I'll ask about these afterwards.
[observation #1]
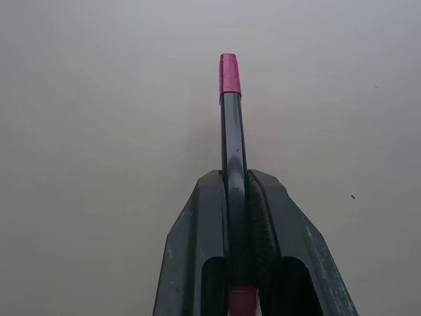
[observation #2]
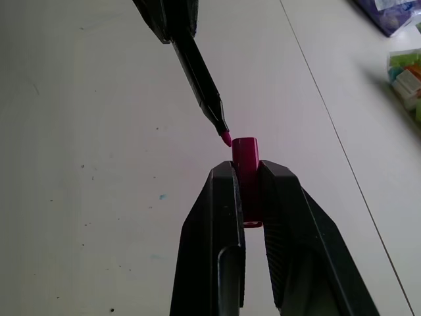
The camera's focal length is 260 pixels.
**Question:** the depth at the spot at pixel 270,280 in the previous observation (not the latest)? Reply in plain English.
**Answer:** I'd say 63 millimeters.

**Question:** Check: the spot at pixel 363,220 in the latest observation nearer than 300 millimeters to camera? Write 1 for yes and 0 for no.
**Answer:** 1

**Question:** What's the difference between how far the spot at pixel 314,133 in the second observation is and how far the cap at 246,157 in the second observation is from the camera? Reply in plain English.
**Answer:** 169 millimeters, approximately.

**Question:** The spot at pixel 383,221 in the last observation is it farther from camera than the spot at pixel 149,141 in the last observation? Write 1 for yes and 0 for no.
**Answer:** 1

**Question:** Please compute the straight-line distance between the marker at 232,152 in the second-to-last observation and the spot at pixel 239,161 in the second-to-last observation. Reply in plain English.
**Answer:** Somewhere around 5 millimeters.

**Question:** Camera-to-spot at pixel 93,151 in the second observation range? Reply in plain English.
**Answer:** Maybe 172 millimeters.

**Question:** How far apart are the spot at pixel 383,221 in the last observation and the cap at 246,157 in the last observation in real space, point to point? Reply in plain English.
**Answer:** I'd say 224 millimeters.

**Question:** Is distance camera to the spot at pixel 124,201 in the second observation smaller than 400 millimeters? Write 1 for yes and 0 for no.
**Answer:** 1

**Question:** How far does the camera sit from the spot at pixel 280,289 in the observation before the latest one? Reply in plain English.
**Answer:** Looks like 62 millimeters.

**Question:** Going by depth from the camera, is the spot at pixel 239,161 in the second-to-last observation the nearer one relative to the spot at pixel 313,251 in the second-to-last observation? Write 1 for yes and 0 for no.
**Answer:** 0

